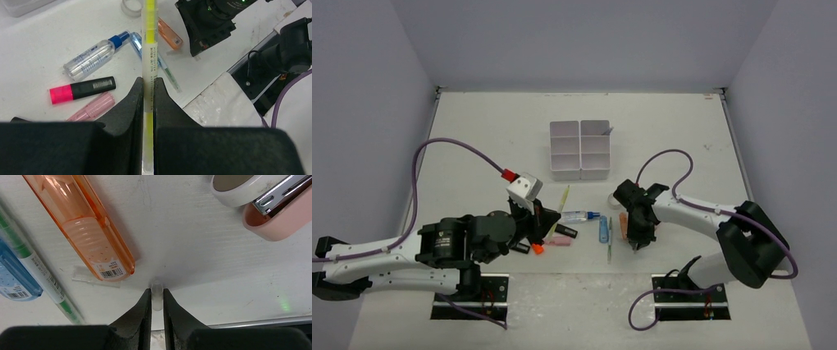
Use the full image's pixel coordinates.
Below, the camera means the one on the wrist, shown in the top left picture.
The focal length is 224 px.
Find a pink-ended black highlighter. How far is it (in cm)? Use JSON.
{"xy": [83, 89], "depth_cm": 36.6}
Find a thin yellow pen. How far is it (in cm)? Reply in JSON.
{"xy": [149, 9], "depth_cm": 12.6}
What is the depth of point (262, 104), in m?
0.493
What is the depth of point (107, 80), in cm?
38.7
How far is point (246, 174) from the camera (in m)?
0.030
